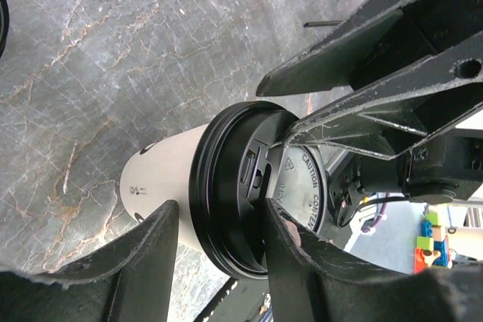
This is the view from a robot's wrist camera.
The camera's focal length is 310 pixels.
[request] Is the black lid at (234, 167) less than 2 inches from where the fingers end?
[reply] yes
